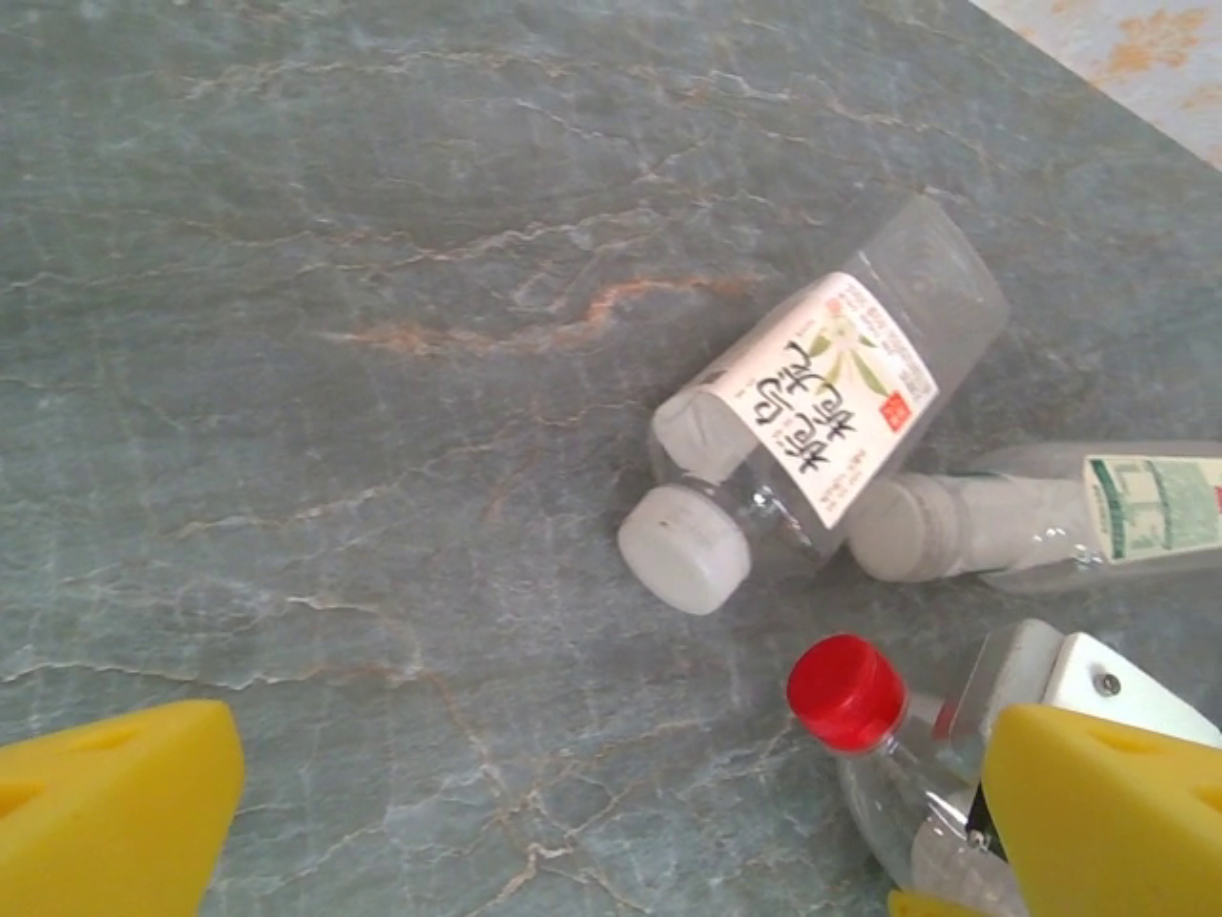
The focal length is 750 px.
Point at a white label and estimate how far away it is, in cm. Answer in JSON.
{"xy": [829, 386], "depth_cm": 25.0}
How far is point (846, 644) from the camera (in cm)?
22.7
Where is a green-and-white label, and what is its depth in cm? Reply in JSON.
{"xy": [1156, 505], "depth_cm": 30.1}
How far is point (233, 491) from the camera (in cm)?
20.5
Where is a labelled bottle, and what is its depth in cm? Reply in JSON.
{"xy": [766, 447], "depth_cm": 23.3}
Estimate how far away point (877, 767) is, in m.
0.22
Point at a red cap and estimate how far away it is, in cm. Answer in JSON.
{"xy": [846, 692], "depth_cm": 21.6}
